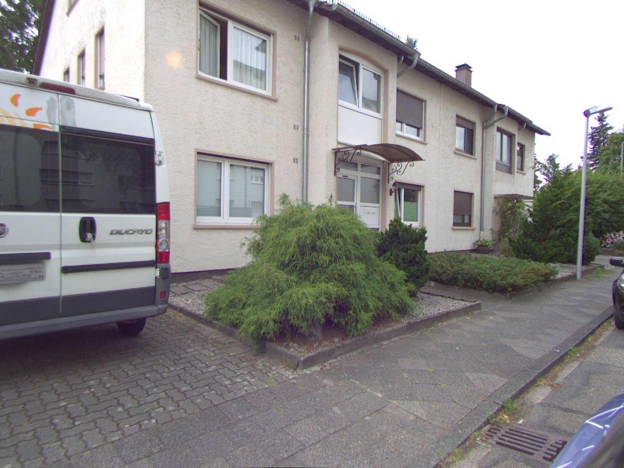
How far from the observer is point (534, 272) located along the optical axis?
316 inches

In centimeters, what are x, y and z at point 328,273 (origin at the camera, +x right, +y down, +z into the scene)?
(19, 43, 441)

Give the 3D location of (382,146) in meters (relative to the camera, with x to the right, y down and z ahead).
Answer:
(1.85, -2.24, 10.33)

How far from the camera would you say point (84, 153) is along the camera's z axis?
3303mm

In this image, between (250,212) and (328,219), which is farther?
(250,212)

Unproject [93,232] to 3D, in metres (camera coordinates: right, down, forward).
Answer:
(-1.96, -0.01, 3.35)

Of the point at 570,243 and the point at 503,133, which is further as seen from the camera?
the point at 503,133

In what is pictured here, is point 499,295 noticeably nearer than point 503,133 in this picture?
Yes

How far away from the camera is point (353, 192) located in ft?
32.0

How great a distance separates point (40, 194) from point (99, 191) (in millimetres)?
446

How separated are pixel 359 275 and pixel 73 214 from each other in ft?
9.60

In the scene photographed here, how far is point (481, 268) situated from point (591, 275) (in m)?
6.05

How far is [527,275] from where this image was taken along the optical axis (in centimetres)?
794

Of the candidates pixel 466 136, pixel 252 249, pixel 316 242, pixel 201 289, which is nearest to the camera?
pixel 316 242

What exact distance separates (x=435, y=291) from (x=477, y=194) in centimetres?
961

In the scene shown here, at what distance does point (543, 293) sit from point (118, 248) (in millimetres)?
8397

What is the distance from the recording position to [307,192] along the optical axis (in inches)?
359

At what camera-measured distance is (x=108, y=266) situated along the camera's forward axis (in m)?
3.50

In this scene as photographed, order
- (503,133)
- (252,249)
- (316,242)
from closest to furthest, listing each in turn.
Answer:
(316,242), (252,249), (503,133)

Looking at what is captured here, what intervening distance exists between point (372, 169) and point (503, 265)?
13.4ft

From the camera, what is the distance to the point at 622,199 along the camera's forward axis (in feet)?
72.8

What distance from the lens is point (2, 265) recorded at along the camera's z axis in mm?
2955

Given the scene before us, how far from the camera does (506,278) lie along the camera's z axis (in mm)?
7818
